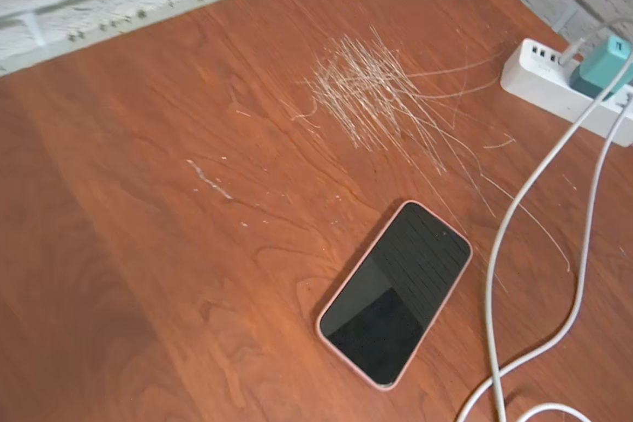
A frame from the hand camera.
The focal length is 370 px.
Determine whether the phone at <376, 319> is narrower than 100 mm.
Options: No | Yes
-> Yes
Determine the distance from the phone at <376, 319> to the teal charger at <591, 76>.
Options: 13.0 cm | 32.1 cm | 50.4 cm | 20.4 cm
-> 32.1 cm
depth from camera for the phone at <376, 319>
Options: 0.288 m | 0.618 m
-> 0.288 m
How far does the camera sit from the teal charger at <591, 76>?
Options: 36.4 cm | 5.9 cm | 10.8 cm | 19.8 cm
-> 36.4 cm
